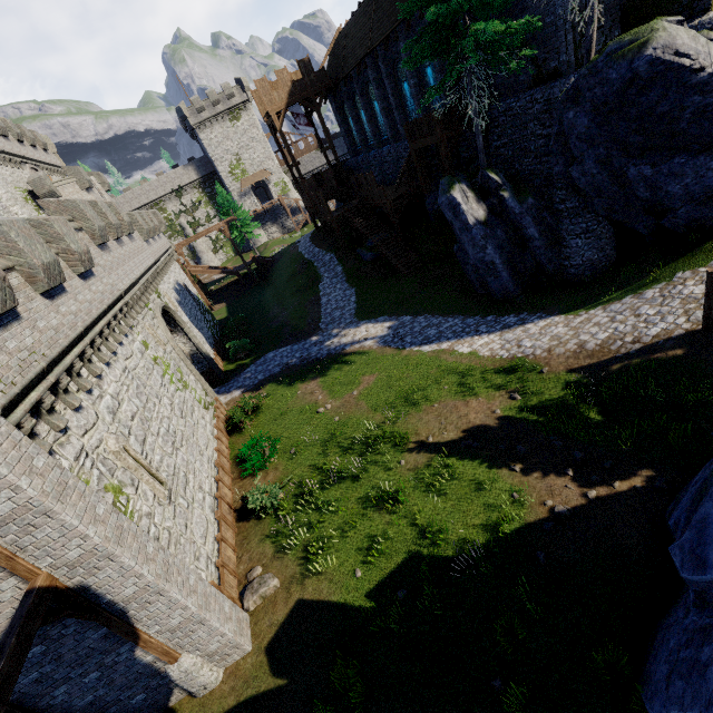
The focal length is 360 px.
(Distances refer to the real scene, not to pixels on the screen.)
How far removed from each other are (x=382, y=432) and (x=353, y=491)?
2.84 metres

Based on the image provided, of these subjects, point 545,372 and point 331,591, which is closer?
point 331,591

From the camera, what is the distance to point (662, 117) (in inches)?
440

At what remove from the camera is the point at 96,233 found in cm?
1493

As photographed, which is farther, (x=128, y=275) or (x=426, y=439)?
(x=128, y=275)

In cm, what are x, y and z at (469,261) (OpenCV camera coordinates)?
(614, -517, 1934)

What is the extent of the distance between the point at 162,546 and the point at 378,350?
13.6 meters

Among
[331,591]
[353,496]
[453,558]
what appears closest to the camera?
[453,558]

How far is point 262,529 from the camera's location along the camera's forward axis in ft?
41.3

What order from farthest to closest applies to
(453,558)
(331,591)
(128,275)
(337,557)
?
(128,275), (337,557), (331,591), (453,558)

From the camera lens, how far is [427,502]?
10789 mm

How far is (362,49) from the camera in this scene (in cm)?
2578

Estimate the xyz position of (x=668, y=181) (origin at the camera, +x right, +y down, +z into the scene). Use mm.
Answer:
(10471, -5879, 11945)

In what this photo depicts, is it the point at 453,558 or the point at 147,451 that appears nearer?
the point at 453,558

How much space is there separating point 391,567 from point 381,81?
1209 inches

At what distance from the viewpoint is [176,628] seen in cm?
823

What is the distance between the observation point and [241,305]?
39125 millimetres

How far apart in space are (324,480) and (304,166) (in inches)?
2537

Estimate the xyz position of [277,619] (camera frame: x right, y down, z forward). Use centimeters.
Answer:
(-215, 722, 977)

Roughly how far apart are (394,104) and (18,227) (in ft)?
81.4

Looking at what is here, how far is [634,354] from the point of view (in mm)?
11547

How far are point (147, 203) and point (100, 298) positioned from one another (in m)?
57.7

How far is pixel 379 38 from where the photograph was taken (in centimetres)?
2325
